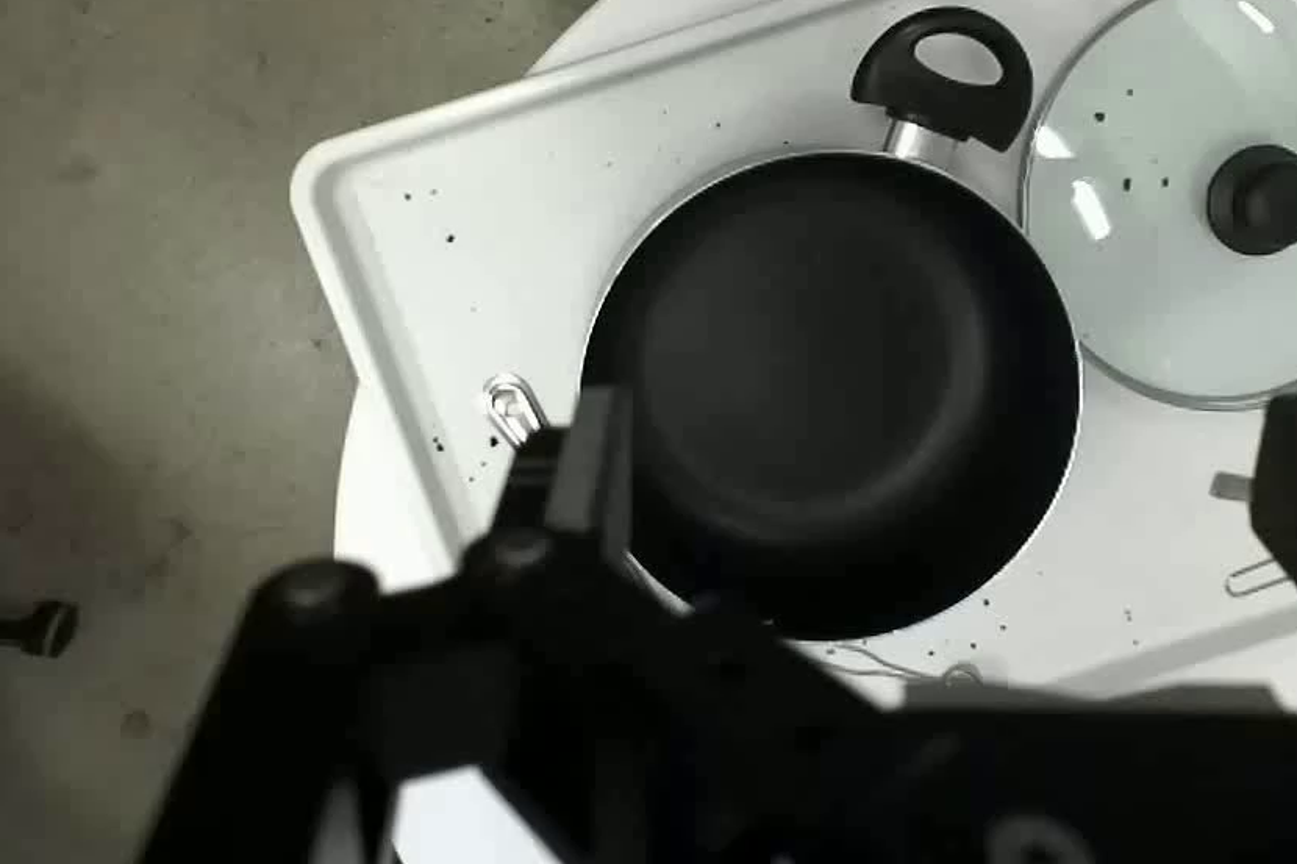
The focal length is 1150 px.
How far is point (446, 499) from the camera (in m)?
0.666
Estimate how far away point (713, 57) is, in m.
0.639
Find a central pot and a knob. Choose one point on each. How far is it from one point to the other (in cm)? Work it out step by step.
Central pot: at (835, 397), depth ≈ 66.6 cm
Knob: at (1263, 200), depth ≈ 63.1 cm
Gap in the image plane ≈ 25.7 cm
Depth gap = 66.6 - 63.1 = 3.5 cm
Distance = √(gap in the image plane² + depth gap²) = √(25.7² + 3.5²) = 25.9 cm
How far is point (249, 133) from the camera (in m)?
1.380
